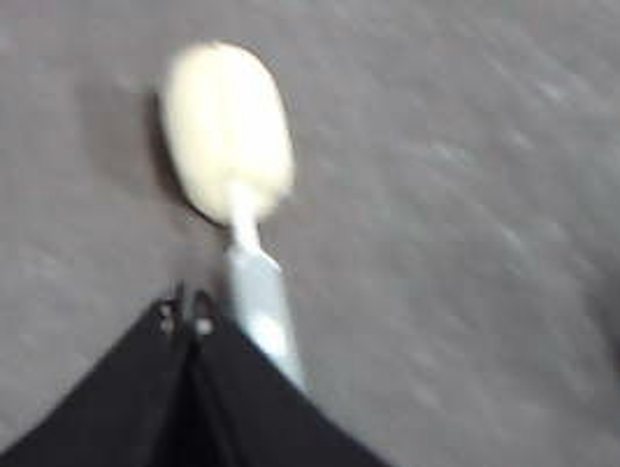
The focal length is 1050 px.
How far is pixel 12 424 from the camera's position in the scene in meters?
0.337

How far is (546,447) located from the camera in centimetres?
44.9

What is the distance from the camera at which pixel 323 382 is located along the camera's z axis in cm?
41.7

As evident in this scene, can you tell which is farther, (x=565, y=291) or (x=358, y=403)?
(x=565, y=291)

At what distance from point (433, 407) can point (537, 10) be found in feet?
1.512

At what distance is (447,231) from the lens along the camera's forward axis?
1.756ft

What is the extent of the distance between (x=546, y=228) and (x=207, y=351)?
485mm

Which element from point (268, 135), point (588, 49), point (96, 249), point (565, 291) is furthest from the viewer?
point (588, 49)

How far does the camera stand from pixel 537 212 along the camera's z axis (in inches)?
23.15

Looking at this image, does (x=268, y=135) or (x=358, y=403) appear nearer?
(x=358, y=403)

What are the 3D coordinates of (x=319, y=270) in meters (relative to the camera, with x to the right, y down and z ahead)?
(0.004, 0.016, 0.466)

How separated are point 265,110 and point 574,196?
9.44 inches

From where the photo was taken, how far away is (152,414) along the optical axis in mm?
102

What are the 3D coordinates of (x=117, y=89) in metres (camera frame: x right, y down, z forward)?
(-0.092, -0.069, 0.498)

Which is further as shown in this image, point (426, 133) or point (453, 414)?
point (426, 133)

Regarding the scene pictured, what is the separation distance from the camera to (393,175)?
0.551 m

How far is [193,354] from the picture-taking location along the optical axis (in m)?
0.113

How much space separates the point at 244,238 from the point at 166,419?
0.323 metres

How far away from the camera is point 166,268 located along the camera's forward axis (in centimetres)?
42.3

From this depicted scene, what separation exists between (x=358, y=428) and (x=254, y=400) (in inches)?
12.29

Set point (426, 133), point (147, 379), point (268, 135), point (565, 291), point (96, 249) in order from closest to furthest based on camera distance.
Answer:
point (147, 379) → point (96, 249) → point (268, 135) → point (565, 291) → point (426, 133)

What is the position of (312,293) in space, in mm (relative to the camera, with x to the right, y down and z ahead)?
(1, 25, 453)
